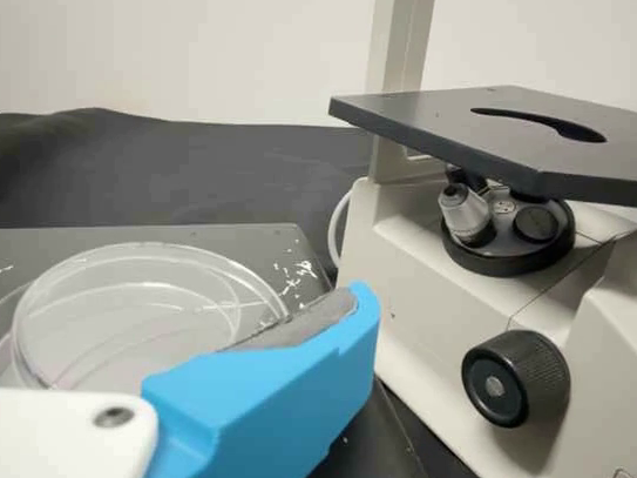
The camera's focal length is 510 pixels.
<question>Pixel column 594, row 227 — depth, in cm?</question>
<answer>31.9 centimetres</answer>
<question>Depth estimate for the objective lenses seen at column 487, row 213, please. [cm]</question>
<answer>29.5 centimetres</answer>
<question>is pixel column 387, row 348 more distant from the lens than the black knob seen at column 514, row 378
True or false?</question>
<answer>True</answer>
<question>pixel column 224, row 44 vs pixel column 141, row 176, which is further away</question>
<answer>Pixel column 224, row 44</answer>
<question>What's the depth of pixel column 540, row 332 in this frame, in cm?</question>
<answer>26.8 centimetres</answer>
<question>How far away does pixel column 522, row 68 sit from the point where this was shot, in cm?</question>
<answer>92.3 centimetres</answer>
